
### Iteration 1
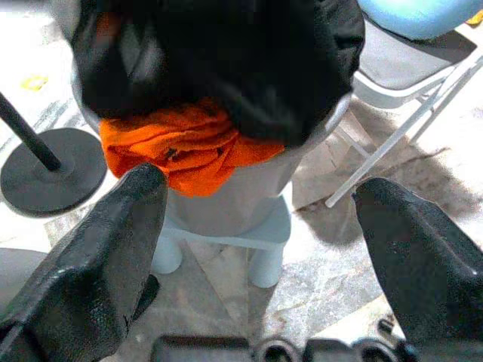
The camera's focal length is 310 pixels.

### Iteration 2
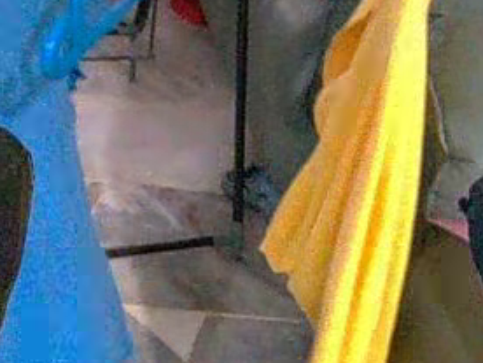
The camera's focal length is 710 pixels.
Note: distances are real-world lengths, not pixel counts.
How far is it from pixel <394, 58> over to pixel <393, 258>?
about 0.185 m
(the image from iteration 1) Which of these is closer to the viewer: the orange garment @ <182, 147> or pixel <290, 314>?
the orange garment @ <182, 147>
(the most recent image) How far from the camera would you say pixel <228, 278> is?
about 1.160 m
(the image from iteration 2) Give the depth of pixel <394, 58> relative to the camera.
about 0.542 m
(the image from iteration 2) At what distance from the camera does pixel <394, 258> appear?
about 0.637 m
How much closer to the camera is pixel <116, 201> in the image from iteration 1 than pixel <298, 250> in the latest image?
0.603 m
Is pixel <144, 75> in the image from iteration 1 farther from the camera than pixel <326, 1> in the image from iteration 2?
no
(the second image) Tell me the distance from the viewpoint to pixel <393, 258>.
about 0.635 m
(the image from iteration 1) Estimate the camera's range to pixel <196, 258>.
about 0.819 m
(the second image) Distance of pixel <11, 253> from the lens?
about 0.091 m
